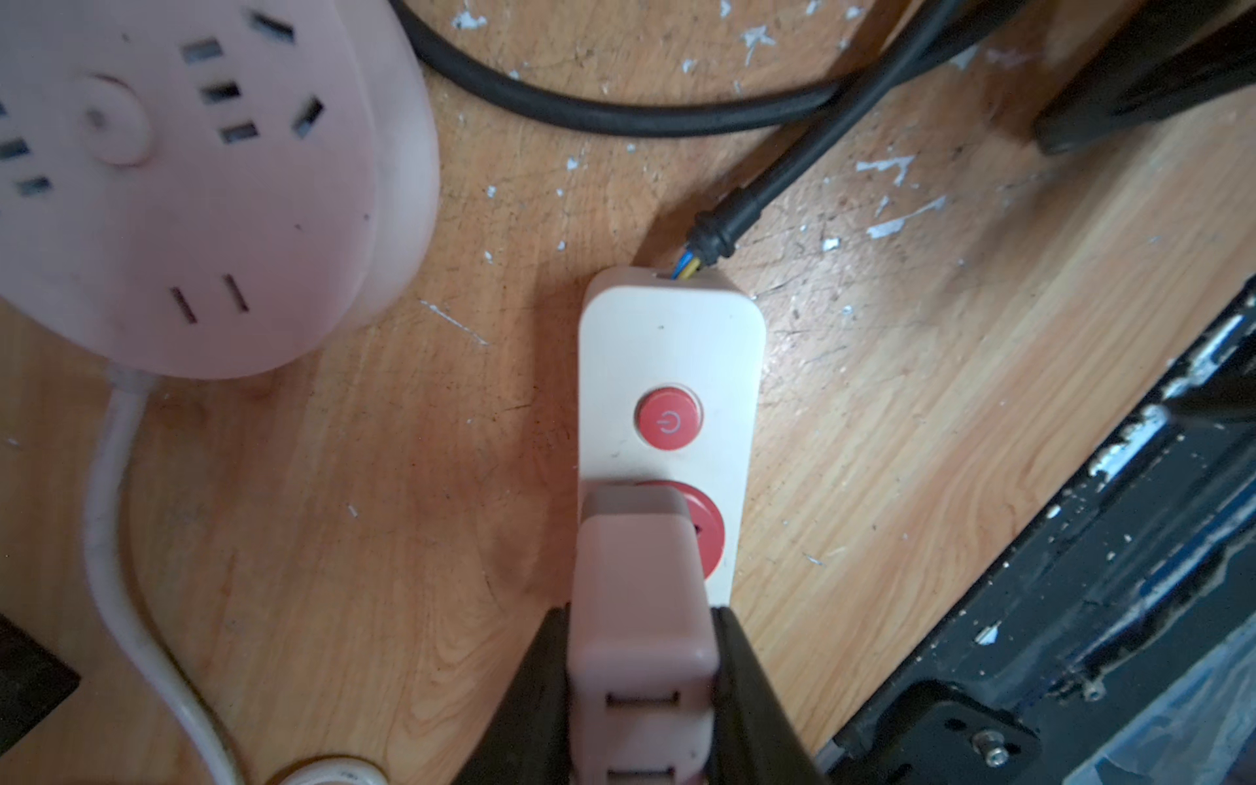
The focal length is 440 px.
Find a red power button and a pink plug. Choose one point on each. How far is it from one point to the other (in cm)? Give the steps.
Red power button: pixel (669, 419), depth: about 10.7 cm
Pink plug: pixel (642, 591), depth: about 8.1 cm
Offset across the image: about 2.8 cm
Depth offset = 10.7 - 8.1 = 2.6 cm
Total distance = sqrt(offset across the image^2 + depth offset^2) = sqrt(2.8^2 + 2.6^2) = 3.8 cm
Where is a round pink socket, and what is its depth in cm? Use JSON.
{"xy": [190, 177], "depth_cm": 8.8}
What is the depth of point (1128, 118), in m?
0.103
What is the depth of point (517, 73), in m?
0.109
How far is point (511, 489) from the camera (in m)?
0.149
